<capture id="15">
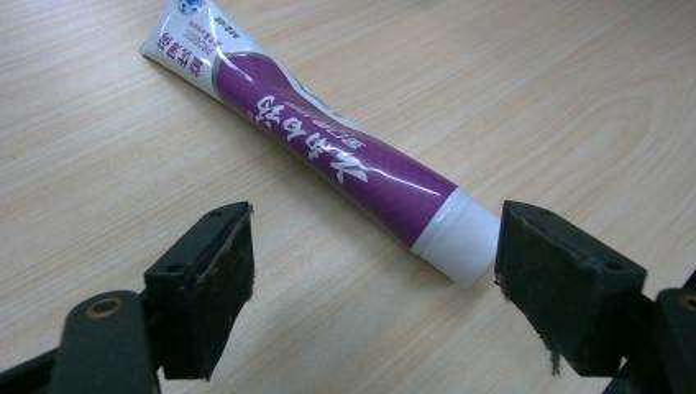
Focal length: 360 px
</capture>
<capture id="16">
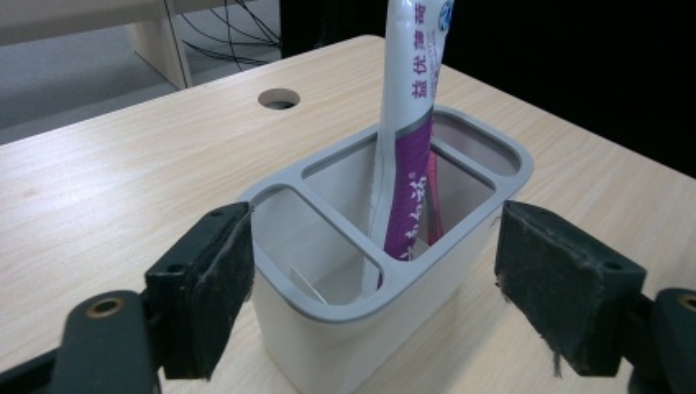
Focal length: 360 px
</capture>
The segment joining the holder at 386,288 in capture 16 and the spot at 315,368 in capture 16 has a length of 0.063 m.
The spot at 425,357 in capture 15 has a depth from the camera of 0.123 m.
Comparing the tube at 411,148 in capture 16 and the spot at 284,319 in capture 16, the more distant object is the tube at 411,148 in capture 16.
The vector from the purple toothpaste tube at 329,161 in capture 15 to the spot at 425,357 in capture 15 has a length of 0.077 m.
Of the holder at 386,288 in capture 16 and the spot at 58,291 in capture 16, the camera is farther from the spot at 58,291 in capture 16.
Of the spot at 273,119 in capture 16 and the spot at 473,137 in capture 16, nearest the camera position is the spot at 473,137 in capture 16.
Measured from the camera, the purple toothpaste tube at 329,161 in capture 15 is 0.131 m away.
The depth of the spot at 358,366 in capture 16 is 0.173 m.
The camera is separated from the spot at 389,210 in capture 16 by 0.186 m.
